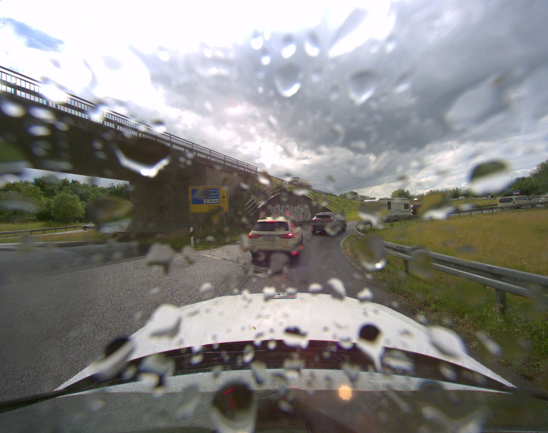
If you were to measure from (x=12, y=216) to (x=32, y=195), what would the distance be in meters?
4.97

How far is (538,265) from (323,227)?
9178 millimetres

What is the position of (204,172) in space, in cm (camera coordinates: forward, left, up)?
(1906, 678, 389)

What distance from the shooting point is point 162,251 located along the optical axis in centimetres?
985

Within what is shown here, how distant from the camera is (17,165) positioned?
46.9 ft

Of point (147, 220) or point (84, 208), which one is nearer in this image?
point (147, 220)

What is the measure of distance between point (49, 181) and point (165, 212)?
7677 cm

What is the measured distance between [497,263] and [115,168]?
21182 mm

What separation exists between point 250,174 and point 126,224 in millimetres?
15053

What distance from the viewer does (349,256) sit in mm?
7330

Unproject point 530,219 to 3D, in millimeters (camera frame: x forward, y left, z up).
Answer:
(17991, -22148, -356)

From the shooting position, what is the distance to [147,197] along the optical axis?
22.2 metres

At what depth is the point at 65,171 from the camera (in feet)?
53.5

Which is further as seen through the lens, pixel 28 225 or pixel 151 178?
pixel 28 225

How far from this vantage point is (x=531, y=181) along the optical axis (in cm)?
6302

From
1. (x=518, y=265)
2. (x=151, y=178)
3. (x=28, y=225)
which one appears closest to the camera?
(x=518, y=265)

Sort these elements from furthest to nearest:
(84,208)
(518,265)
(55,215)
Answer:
(84,208) → (55,215) → (518,265)

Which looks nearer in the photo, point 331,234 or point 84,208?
point 331,234

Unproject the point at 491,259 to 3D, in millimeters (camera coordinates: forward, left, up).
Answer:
(6057, -6313, -1284)

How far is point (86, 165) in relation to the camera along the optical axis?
14.2m

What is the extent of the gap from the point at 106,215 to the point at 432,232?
224 feet

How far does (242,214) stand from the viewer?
60.8 ft

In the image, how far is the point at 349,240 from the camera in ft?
34.1
